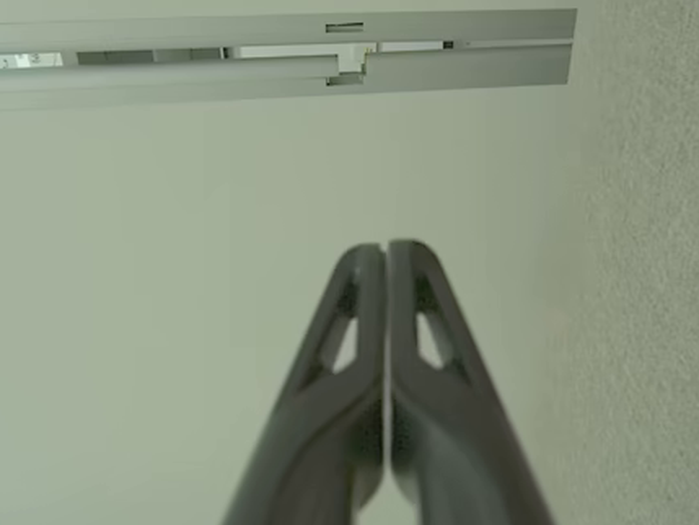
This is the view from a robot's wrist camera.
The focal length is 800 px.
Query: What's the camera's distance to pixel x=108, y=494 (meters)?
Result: The scene depth at pixel x=108, y=494 is 1.118 m.
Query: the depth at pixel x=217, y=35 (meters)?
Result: The distance from the camera to pixel x=217, y=35 is 0.742 m.
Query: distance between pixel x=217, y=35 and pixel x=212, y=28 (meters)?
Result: The distance from pixel x=217, y=35 to pixel x=212, y=28 is 0.008 m.
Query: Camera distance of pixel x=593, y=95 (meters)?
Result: From the lens, pixel x=593, y=95 is about 0.383 m away.
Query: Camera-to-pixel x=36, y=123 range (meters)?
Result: Pixel x=36, y=123 has a depth from the camera of 0.791 m.
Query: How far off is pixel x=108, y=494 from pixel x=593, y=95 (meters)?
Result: Pixel x=108, y=494 lies at a distance from pixel x=593, y=95 of about 0.944 m.
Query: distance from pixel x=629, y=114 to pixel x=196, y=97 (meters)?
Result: The real-world distance between pixel x=629, y=114 and pixel x=196, y=97 is approximately 0.528 m.
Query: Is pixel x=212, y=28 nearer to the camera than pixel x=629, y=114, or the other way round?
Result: Weighing pixel x=629, y=114 against pixel x=212, y=28 for camera distance, the nearer is pixel x=629, y=114.
